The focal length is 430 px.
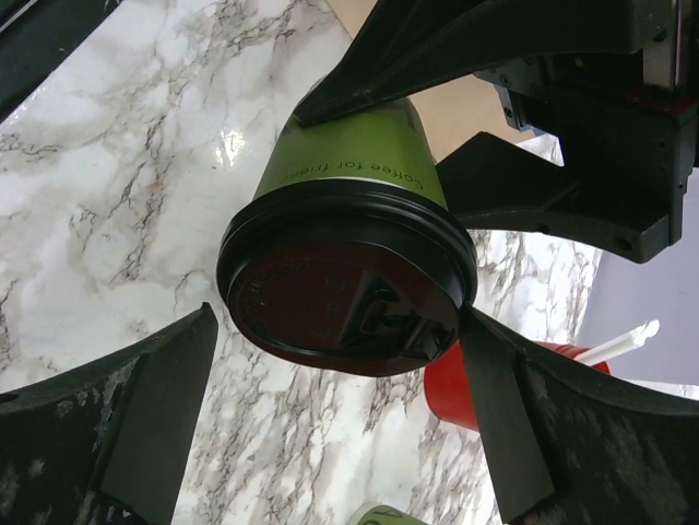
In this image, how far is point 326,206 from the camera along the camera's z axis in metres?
0.121

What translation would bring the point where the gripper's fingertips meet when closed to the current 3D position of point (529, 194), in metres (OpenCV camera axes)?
(0.081, -0.050, 0.033)

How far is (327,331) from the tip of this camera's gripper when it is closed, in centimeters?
0.5

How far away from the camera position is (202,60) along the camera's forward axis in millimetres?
341

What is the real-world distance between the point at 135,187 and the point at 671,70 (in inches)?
12.30

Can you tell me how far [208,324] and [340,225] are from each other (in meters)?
0.061

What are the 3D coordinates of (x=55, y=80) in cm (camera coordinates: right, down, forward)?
(-19.8, -12.3, 28.3)

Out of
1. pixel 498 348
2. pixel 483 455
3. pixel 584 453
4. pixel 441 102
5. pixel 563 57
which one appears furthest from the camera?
pixel 483 455

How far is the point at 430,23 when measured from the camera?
15.2 cm

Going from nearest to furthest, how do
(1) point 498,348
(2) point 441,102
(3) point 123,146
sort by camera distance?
(1) point 498,348 → (3) point 123,146 → (2) point 441,102

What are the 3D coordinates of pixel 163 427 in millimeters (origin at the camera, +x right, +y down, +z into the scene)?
(-49, 42, 110)

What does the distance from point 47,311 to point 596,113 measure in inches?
12.72

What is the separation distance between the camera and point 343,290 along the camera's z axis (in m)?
0.133

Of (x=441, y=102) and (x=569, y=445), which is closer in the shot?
(x=569, y=445)

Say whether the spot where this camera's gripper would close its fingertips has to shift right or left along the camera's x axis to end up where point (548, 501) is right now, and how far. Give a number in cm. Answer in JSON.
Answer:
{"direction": "right", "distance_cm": 4.4}

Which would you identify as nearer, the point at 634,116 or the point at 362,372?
the point at 634,116

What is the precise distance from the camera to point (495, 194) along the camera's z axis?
0.625 ft

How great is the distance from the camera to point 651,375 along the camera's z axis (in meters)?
0.586

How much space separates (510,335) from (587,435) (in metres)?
0.049

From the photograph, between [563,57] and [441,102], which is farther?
[441,102]

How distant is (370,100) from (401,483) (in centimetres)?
42.1

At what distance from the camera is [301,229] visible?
12.2 cm

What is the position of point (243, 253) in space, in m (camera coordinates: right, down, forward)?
(-0.033, -0.004, 0.131)

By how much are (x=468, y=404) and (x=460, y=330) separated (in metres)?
0.323

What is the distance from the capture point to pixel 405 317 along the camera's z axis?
14.0cm

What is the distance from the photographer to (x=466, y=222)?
196 mm

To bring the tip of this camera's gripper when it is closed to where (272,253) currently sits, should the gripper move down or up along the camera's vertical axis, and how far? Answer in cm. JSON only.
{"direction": "up", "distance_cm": 2.3}
